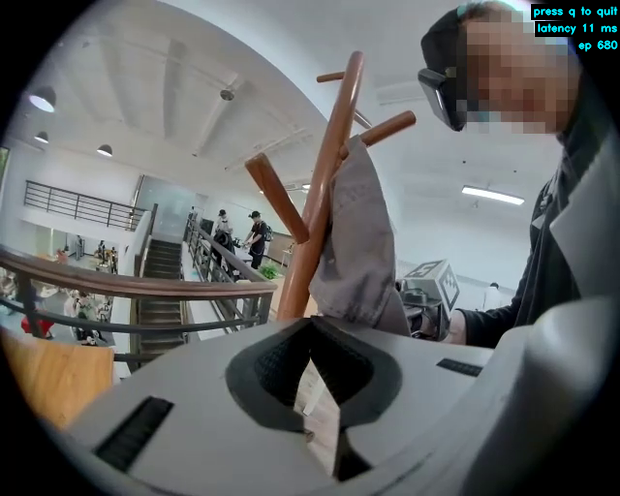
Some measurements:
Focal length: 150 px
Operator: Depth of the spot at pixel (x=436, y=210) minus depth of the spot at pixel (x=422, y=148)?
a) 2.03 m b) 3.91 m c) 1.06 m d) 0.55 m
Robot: c
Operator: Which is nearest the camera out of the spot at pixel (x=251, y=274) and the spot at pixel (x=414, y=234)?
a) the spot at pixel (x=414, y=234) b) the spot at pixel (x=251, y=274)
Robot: b
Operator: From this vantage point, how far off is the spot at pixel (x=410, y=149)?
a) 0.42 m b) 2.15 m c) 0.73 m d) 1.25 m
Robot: b
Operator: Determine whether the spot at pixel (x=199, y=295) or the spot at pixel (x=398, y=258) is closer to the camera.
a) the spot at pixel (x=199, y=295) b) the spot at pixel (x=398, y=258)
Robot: a
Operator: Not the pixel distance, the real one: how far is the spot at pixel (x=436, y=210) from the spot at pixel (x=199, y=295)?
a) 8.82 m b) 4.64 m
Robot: b
